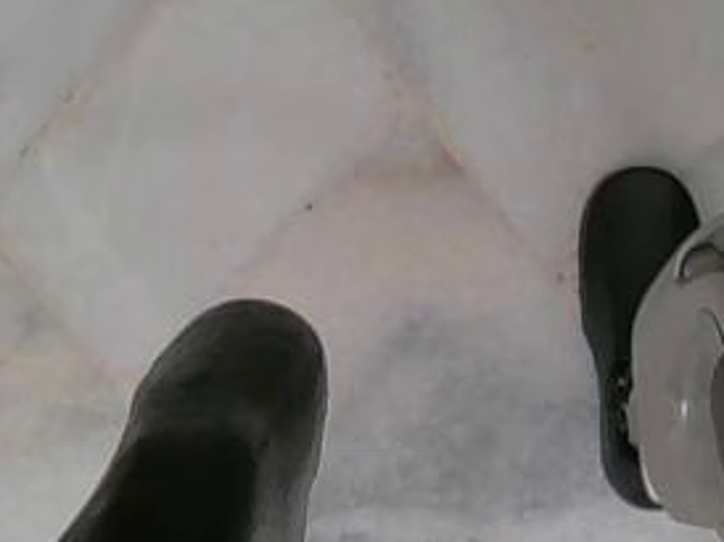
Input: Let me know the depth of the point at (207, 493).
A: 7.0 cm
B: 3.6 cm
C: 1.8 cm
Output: A
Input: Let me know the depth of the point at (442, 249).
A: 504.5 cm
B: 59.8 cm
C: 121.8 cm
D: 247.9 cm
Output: B
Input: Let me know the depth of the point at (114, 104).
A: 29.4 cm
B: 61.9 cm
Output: B
